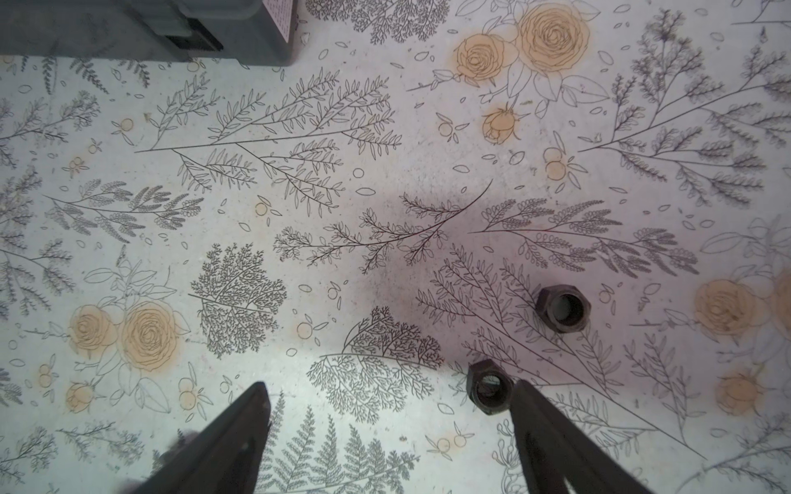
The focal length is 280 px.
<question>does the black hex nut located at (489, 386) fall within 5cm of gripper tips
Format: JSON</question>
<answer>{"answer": false}</answer>
